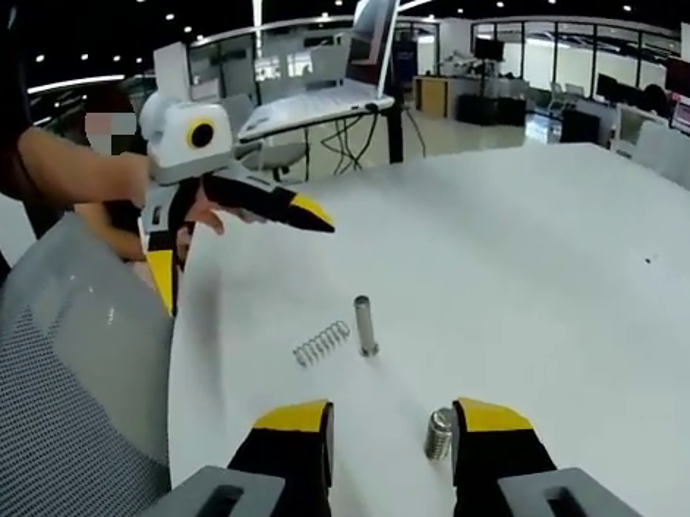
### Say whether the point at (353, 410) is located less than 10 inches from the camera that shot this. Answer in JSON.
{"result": true}

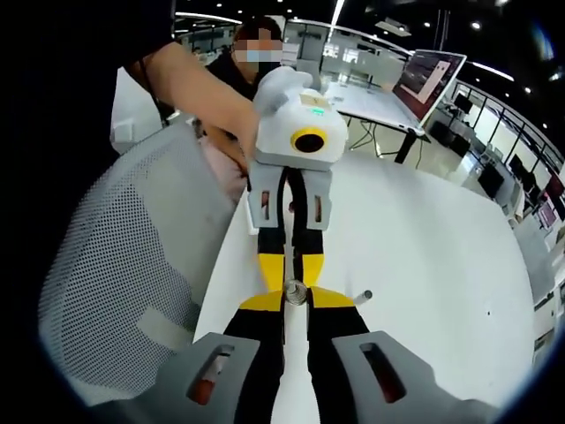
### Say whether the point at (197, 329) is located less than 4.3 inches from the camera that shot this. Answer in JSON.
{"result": false}

